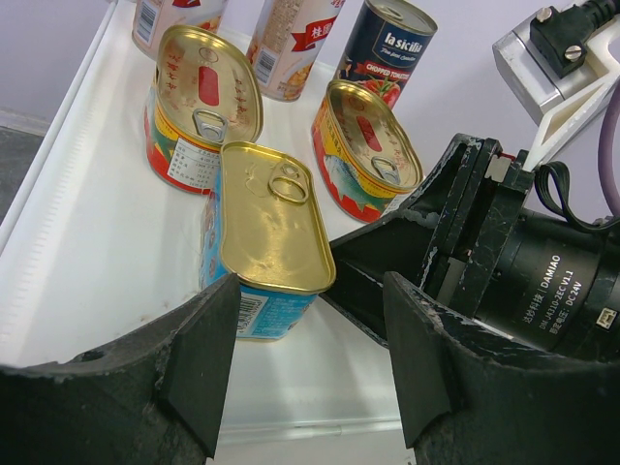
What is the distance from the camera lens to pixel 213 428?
0.11 m

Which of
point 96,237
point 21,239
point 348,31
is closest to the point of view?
point 21,239

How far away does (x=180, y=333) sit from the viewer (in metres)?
0.09

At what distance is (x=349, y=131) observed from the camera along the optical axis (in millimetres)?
306

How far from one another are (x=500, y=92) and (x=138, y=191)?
2.360ft

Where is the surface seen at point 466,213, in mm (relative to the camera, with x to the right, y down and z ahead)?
(61, -7, 153)

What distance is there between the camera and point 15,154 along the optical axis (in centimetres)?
55.8

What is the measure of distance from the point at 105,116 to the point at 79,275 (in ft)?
0.41

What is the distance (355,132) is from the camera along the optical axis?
0.31m

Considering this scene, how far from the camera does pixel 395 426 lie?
0.623 feet

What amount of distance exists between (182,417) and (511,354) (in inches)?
2.76

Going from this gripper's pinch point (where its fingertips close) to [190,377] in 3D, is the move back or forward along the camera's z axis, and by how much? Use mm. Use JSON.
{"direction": "back", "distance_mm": 60}

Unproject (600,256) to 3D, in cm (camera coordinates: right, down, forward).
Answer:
(10.9, 0.9, 14.3)

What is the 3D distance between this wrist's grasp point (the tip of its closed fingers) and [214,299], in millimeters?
46

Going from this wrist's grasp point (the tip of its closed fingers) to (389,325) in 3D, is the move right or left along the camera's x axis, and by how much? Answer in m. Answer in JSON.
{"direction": "right", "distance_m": 0.028}

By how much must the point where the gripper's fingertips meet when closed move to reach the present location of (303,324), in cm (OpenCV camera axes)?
(-0.5, 3.2, 6.1)

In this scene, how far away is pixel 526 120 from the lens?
0.79 m

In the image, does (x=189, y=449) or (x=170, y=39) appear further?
(x=170, y=39)

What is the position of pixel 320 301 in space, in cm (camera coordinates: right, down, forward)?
(0.2, 4.2, 22.5)

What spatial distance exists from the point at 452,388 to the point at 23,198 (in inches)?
8.16

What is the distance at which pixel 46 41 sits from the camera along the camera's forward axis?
518mm

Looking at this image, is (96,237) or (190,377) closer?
(190,377)

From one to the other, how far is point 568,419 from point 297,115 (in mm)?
349

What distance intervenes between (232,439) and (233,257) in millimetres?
76

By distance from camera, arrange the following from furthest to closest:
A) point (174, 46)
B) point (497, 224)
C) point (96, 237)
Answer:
point (174, 46) → point (96, 237) → point (497, 224)

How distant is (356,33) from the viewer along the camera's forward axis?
0.35 m

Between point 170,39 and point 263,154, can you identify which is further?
point 170,39
